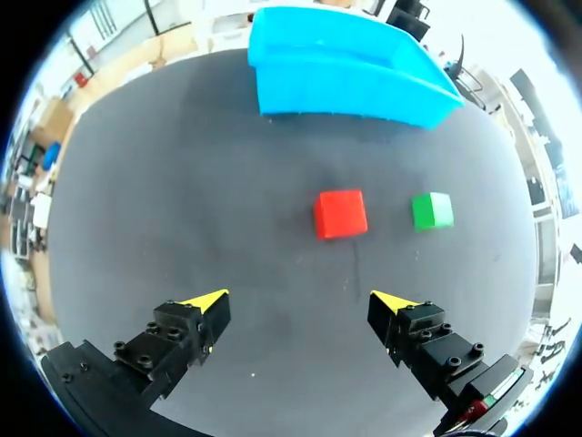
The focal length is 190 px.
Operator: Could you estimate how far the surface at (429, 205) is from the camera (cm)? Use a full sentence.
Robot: The surface at (429, 205) sits 14.3 centimetres from the camera.
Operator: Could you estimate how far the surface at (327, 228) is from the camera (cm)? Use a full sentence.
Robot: The surface at (327, 228) sits 12.4 centimetres from the camera.
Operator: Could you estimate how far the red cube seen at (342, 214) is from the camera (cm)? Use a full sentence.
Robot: The red cube seen at (342, 214) sits 12.6 centimetres from the camera.
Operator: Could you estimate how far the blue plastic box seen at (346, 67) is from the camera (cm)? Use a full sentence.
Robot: The blue plastic box seen at (346, 67) sits 11.0 centimetres from the camera.
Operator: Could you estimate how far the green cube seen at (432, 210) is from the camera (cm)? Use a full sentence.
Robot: The green cube seen at (432, 210) sits 14.0 centimetres from the camera.
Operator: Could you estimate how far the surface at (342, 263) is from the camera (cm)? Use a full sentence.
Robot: The surface at (342, 263) sits 15.0 centimetres from the camera.
